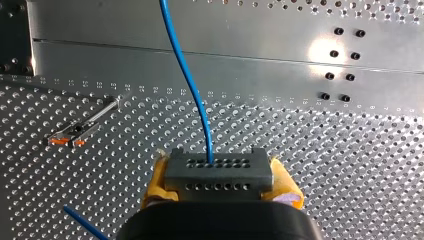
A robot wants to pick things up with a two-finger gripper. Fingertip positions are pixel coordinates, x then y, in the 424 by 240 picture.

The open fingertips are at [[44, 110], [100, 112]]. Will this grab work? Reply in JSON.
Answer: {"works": false, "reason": "misses"}

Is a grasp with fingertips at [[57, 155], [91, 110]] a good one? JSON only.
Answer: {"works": true}

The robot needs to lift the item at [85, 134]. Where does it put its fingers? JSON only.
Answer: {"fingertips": [[46, 131], [100, 136]]}

